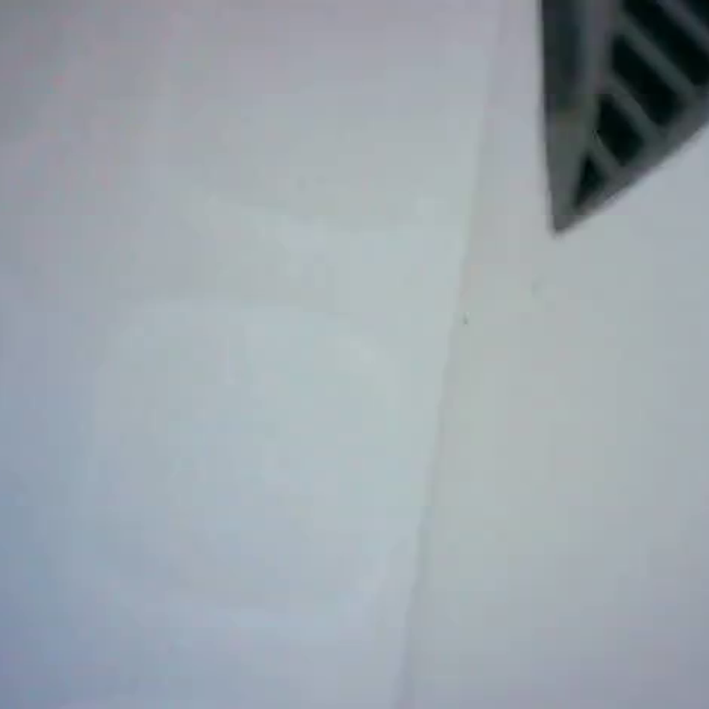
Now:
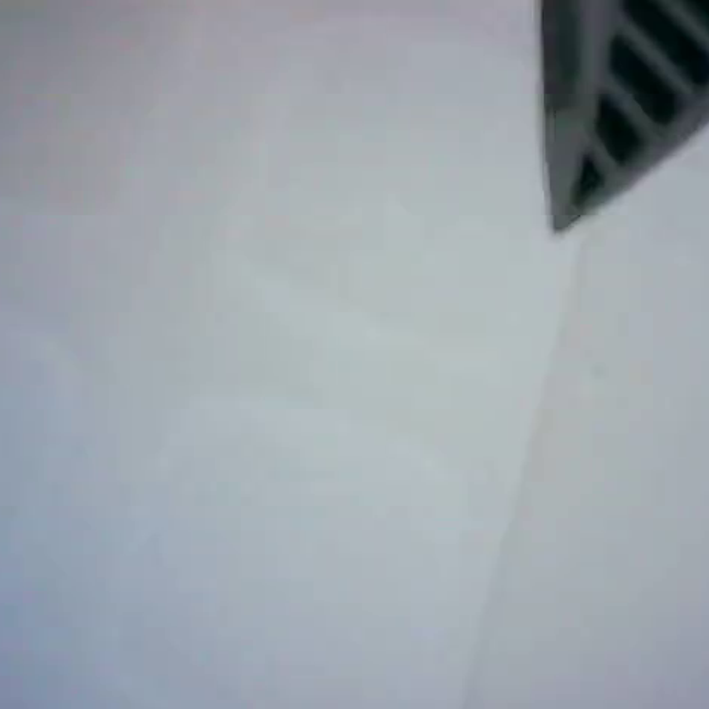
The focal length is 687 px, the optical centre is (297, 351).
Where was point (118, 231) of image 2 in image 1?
[139, 295]
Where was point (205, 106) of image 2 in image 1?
[209, 177]
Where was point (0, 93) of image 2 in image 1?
[27, 182]
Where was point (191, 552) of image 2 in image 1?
[228, 594]
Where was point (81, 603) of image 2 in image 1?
[126, 652]
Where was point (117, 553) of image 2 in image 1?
[157, 600]
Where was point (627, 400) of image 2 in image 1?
[634, 414]
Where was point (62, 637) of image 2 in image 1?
[111, 686]
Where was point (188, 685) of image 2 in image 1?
out of view
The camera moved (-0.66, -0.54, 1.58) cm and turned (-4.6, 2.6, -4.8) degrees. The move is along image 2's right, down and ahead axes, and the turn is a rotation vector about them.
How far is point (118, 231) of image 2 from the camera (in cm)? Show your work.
In image 1: (139, 295)
Lens distortion: small
Without the rotation = (139, 295) rotated by (4.6, -2.6, 4.8) degrees = (112, 223)
Shift in y = 223 - 231 = -8 px, too small to triangulate
Depth by eye: about 23.8 cm
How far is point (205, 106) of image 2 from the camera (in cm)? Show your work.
In image 1: (209, 177)
Lens distortion: small
Without the rotation = (209, 177) rotated by (4.6, -2.6, 4.8) degrees = (192, 107)
Shift in x = 192 - 205 = -13 px
Pixels from centre = 192 - 297 = -105 px
Depth = (focal length * move right - pixels from centre * move ahead) / shift = (687 * (-0.66) - (-105) * 1.58) / (-13) = (-453.42 - (-165.9)) / (-13) = -287.52 / (-13) = 22.1 cm
